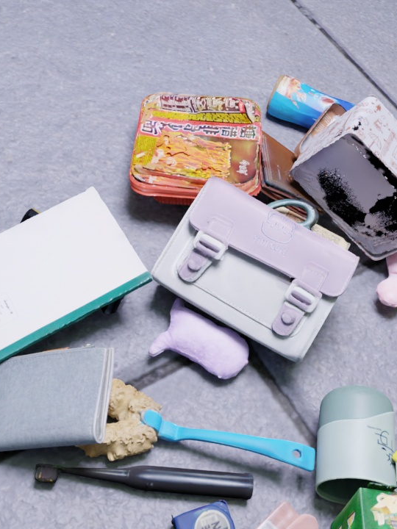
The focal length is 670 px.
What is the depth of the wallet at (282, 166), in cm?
91.7
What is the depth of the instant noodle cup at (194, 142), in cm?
88.7
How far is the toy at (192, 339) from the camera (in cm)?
75.9
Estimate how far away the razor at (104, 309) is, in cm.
78.1
